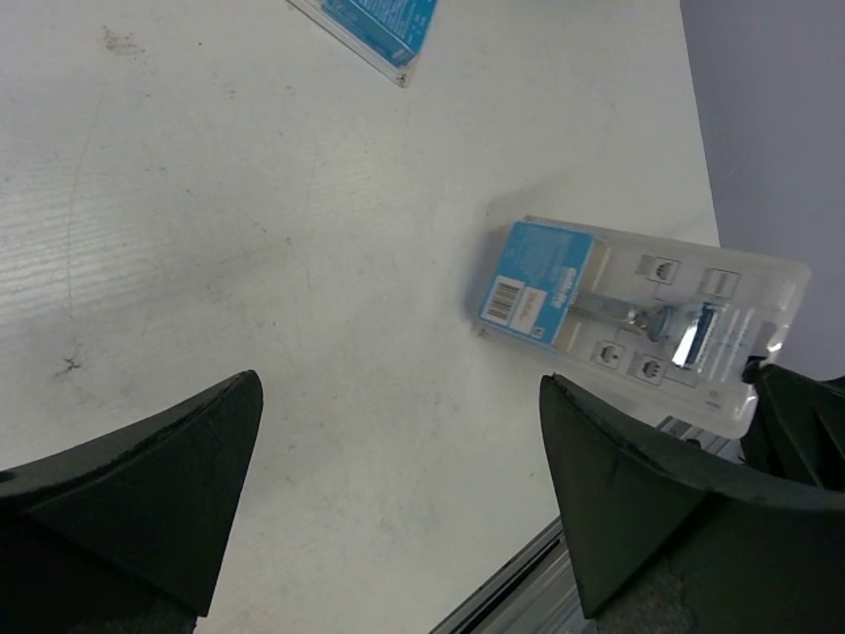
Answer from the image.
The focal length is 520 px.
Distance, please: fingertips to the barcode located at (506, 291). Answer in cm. 24 cm
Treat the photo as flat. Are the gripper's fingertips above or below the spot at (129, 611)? above
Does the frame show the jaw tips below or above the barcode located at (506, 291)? below
